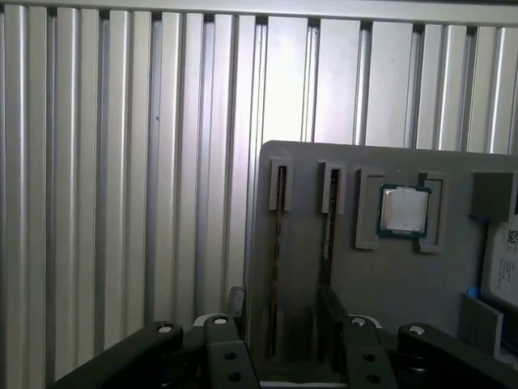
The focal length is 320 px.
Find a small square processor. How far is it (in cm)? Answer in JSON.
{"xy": [403, 214], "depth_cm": 22.3}
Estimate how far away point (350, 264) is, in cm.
23.7
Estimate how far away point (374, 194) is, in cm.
22.6
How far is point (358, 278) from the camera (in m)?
0.238
